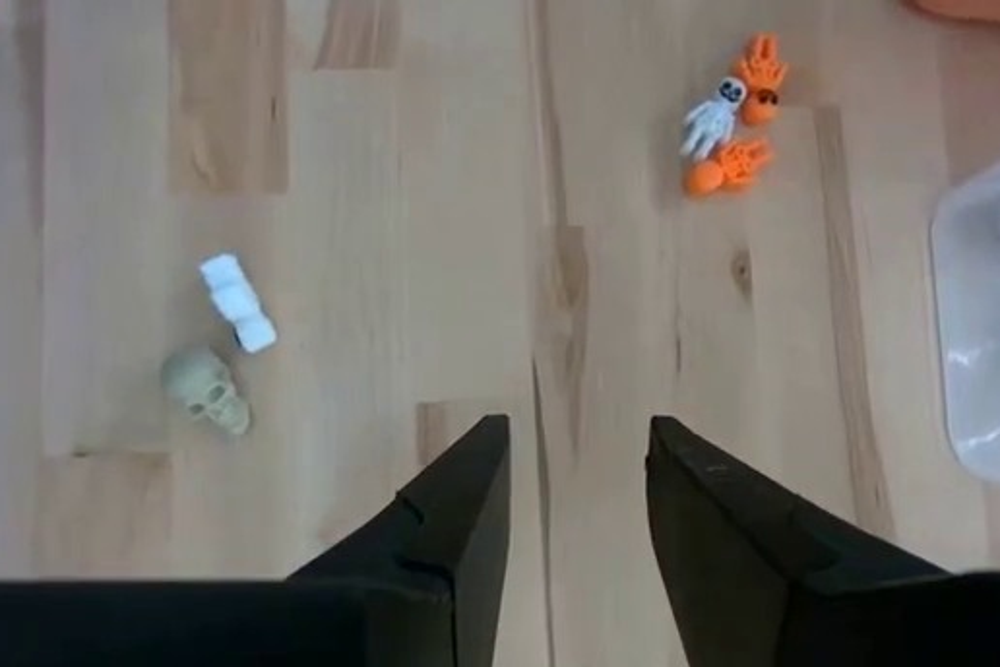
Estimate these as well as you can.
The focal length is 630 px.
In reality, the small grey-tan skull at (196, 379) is 1.7 cm wide.
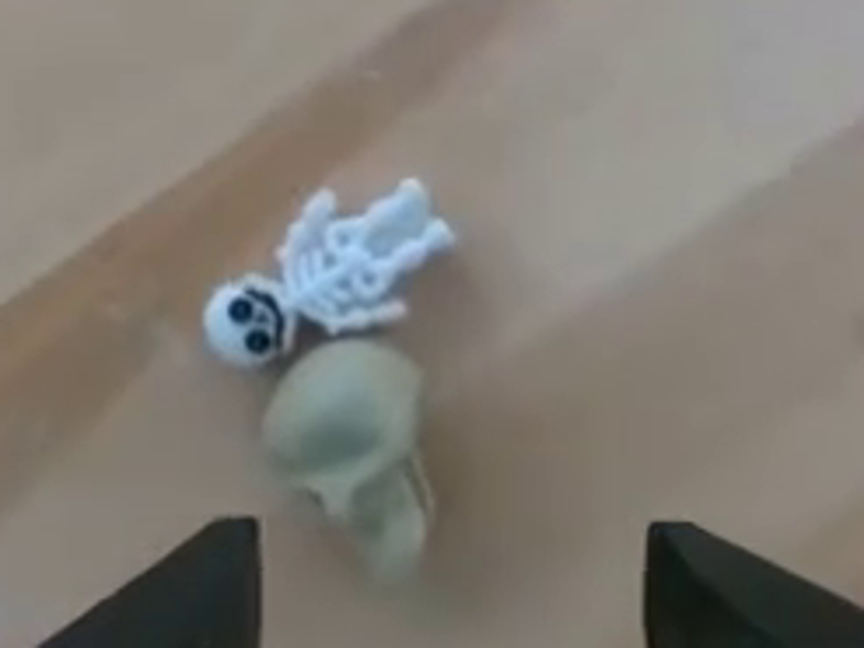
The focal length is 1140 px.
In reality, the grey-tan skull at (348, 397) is 1.8 cm wide.
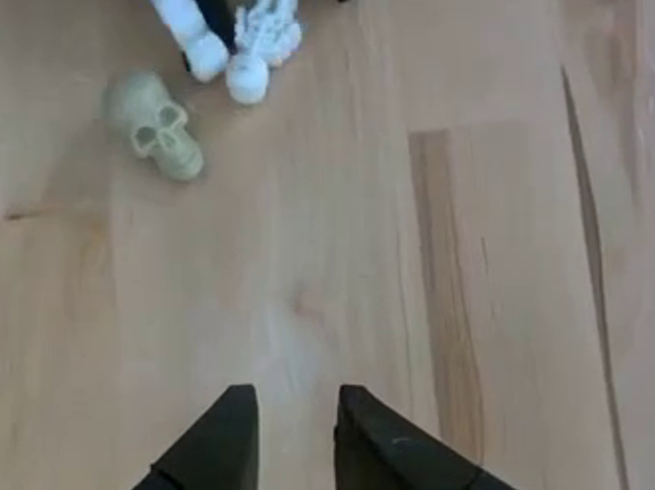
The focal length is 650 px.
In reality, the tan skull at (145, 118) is 1.7 cm wide.
